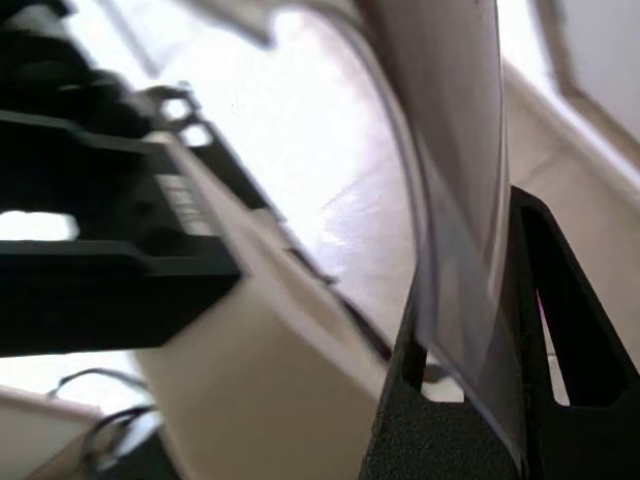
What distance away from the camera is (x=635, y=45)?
967mm

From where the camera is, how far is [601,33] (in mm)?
1042

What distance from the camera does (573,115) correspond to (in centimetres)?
140.3

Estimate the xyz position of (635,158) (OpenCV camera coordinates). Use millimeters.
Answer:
(631, -164, 1266)

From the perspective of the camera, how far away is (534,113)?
1546mm

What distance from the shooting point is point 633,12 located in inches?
35.51

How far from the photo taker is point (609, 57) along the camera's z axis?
1075mm

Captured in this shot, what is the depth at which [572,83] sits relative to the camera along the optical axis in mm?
1289

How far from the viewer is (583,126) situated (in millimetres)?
1390

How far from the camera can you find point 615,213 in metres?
1.374
